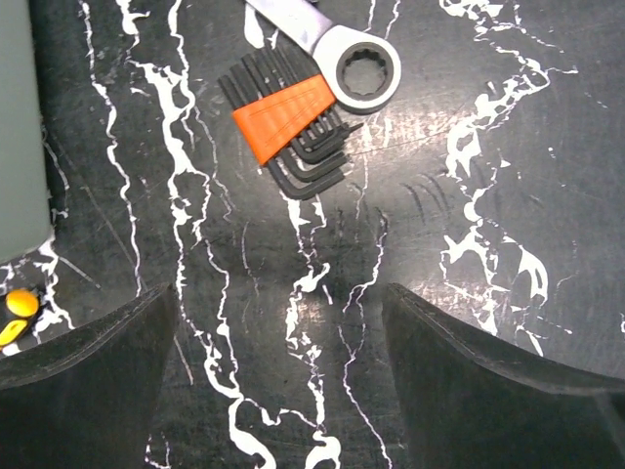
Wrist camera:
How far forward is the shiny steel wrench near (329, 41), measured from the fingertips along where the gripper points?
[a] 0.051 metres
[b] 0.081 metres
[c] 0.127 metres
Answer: c
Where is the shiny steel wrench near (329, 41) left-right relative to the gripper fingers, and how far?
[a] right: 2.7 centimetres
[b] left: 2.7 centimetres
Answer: a
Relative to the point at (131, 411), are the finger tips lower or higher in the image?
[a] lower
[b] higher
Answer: b
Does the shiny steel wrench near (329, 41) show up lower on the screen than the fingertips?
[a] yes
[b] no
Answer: b
